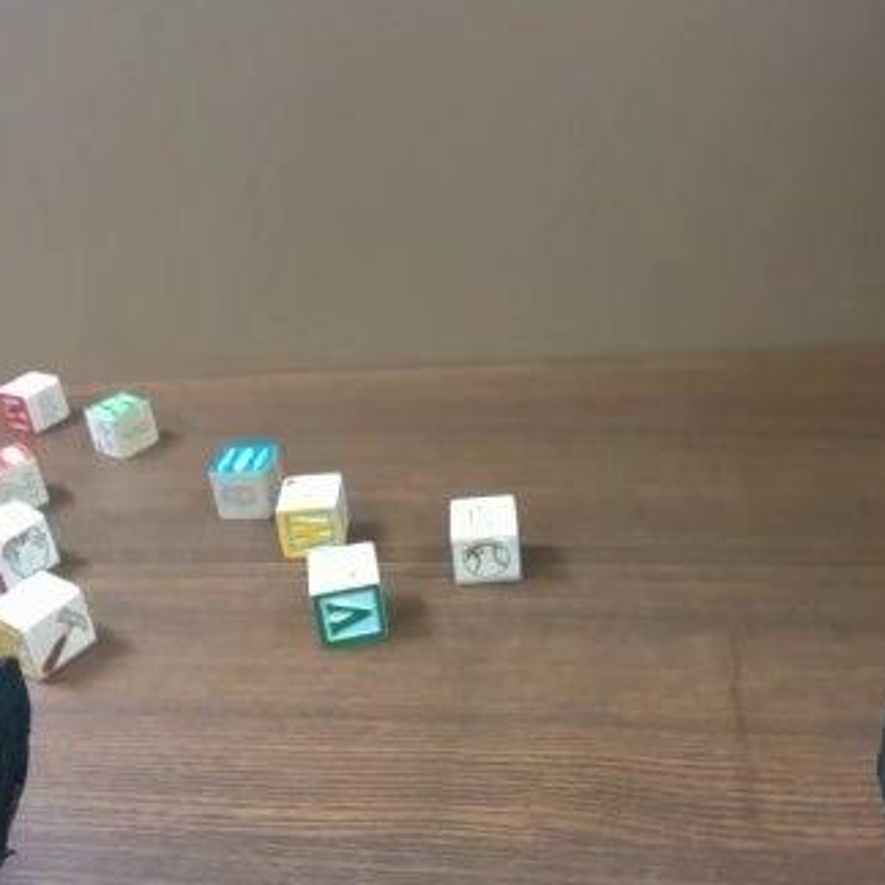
> In which direction, leftward or rightward from the camera, would a sideways sweep of the small wooden cube @ column 36, row 615 bring it into contact with the green-faced cube @ column 345, row 594?
rightward
> Sweeping a sheet leftward across the whole view, which ends up covered last: the small wooden cube @ column 36, row 615 or the green-faced cube @ column 345, row 594?
the small wooden cube
